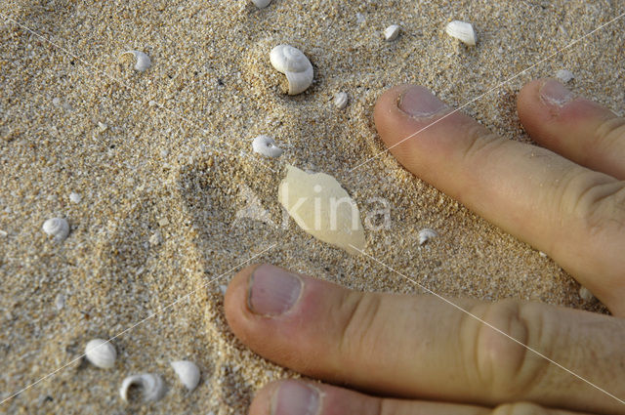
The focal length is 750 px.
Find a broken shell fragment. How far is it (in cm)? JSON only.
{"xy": [322, 209], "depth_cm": 16.2}
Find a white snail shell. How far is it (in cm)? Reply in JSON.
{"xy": [293, 67], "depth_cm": 17.2}
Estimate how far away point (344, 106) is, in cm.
17.4
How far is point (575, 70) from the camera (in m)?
0.189
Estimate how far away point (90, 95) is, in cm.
16.9
